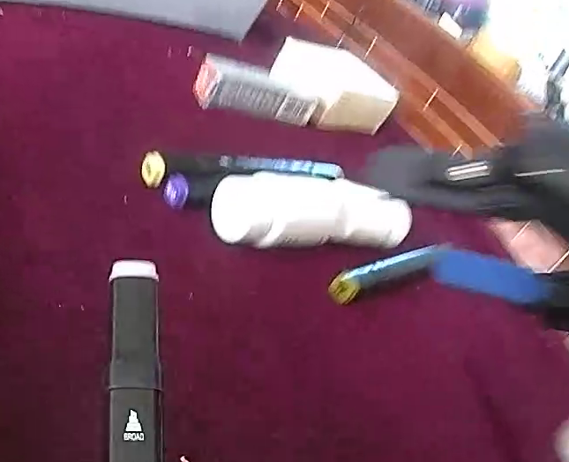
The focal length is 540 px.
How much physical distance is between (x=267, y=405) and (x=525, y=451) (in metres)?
0.183

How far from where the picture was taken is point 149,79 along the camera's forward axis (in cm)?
35.6

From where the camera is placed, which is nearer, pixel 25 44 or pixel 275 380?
pixel 275 380

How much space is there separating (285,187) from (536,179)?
0.475 ft

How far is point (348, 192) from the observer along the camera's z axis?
30.5 cm

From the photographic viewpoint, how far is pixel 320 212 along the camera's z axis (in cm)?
27.9

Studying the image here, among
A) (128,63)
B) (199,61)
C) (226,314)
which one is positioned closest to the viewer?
(226,314)

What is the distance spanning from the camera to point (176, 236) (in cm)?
24.5

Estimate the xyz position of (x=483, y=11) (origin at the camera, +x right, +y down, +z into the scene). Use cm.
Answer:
(46.1, -48.9, 107.2)

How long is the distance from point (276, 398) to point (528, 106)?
89.7 centimetres

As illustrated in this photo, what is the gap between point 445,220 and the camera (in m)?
0.443

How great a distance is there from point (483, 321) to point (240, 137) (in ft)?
0.668

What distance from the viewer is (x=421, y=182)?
169 millimetres

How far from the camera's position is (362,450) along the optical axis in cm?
21.1

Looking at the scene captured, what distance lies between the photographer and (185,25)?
18.41 inches

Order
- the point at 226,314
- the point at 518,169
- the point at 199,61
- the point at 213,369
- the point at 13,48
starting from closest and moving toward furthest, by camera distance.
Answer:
the point at 518,169 → the point at 213,369 → the point at 226,314 → the point at 13,48 → the point at 199,61

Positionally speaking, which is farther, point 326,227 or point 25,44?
point 25,44

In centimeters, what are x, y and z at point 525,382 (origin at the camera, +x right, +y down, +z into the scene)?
(16.9, 9.0, 33.5)

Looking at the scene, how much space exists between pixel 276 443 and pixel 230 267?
0.088m

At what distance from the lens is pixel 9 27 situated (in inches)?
13.02

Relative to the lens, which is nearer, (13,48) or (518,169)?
(518,169)

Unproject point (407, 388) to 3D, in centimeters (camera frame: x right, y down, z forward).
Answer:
(6.3, 7.4, 25.7)

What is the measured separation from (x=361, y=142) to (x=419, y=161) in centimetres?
30.6
